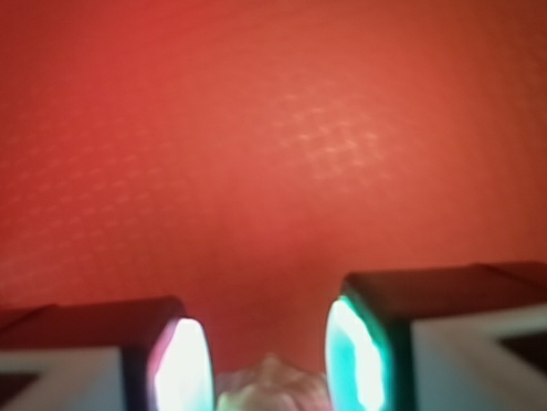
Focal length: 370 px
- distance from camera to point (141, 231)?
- About 14.7 cm.
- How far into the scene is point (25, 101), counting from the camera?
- About 14.5 cm.
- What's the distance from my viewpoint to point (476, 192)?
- About 14.1 cm.
